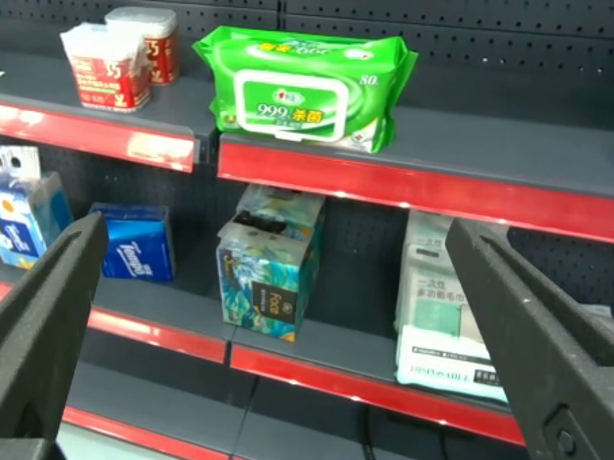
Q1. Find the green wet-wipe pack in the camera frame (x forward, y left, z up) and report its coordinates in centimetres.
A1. (42.3, -5.9, 15.3)

